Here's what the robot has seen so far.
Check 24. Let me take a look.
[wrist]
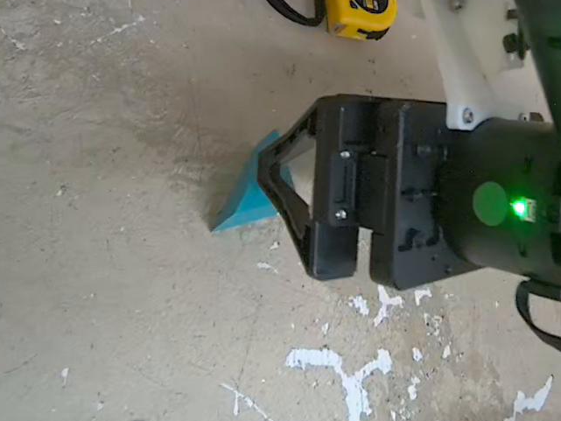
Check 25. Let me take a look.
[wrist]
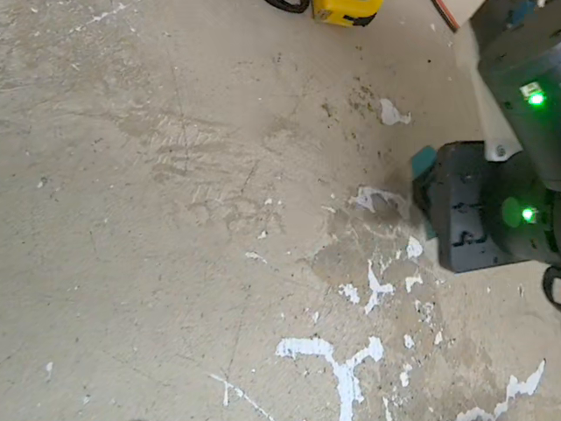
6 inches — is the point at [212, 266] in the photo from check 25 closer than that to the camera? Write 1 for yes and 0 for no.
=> 0
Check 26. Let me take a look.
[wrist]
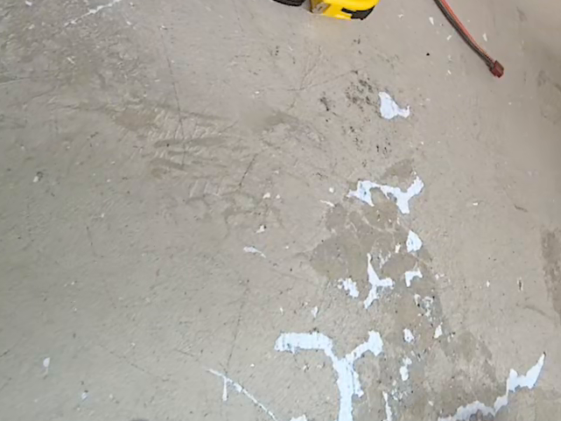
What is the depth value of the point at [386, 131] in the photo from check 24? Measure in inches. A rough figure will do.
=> 8
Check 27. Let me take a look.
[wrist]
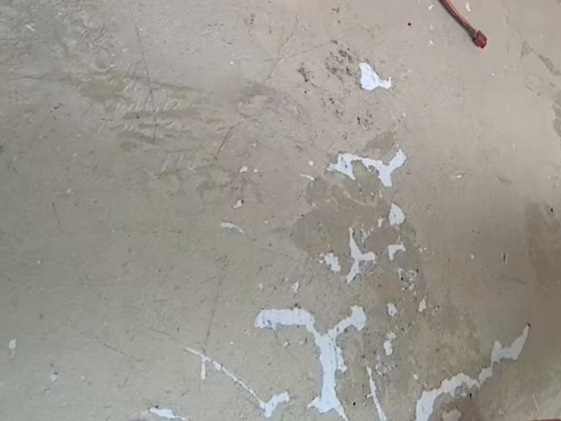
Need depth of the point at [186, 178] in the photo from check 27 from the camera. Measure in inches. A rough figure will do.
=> 13
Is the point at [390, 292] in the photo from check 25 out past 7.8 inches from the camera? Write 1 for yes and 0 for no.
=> 1
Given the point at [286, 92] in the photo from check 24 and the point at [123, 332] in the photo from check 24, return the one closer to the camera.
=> point at [123, 332] in the photo from check 24
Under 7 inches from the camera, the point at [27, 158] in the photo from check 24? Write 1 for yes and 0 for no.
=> 0
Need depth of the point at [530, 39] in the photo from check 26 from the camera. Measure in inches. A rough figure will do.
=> 22
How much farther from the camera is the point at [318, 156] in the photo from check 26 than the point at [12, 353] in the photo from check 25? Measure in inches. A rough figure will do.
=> 4
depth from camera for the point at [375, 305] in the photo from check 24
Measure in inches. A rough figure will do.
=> 15
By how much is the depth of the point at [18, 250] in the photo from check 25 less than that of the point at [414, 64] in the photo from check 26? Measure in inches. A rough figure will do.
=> 6
